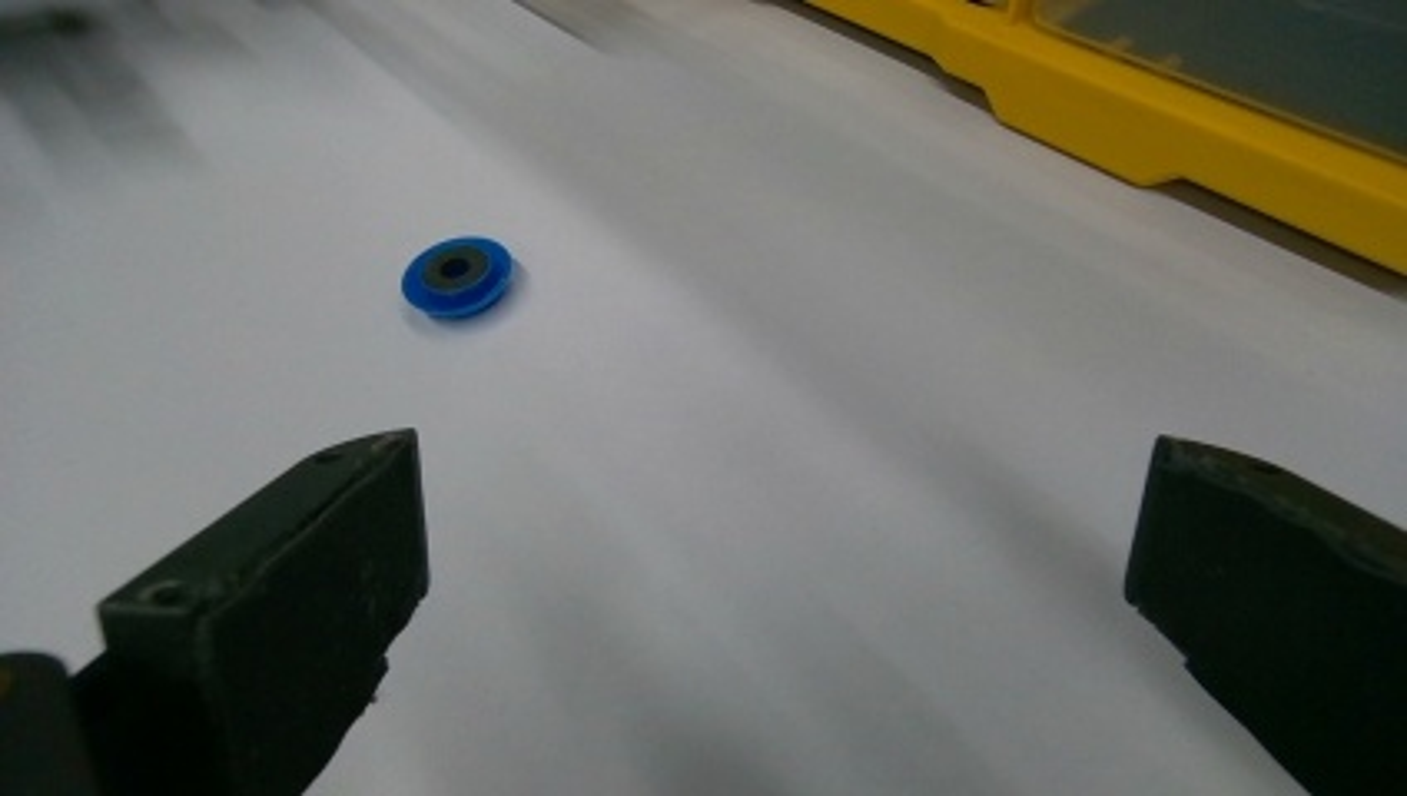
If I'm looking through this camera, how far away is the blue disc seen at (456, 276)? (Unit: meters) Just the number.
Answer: 0.195
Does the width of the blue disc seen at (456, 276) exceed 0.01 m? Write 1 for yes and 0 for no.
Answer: 1
